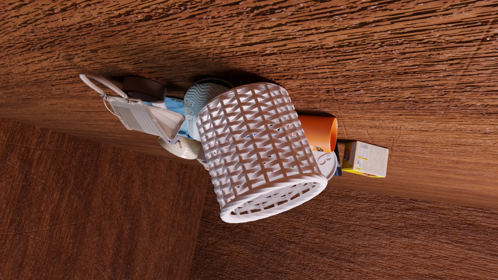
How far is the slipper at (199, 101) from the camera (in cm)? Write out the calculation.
Edge pixels: (225, 80), (190, 136)
Real span across the line of sight ≈ 14.1 cm
Span in the image = √((225 - 190)² + (136 - 80)²) = 66 px
Focal length ≈ 360 px
Depth = focal length × real span / span in the image = 360 × 14.1 / 66 = 76.9 cm
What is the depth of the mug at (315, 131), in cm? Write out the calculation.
Edge pixels: (301, 125), (337, 125)
Real span across the line of sight ≈ 8.2 cm
Span in the image = 337 - 301 = 36 px
Depth = focal length × real span / span in the image = 360 × 8.2 / 36 = 82.0 cm
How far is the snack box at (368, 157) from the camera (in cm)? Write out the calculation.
Edge pixels: (343, 154), (387, 163)
Real span across the line of sight ≈ 12.4 cm
Span in the image = √((387 - 343)² + (163 - 154)²) = 45 px
Depth = focal length × real span / span in the image = 360 × 12.4 / 45 = 99.2 cm
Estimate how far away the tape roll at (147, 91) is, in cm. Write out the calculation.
Edge pixels: (122, 84), (166, 95)
Real span across the line of sight ≈ 9.9 cm
Span in the image = √((166 - 122)² + (95 - 84)²) = 45 px
Depth = focal length × real span / span in the image = 360 × 9.9 / 45 = 79.2 cm
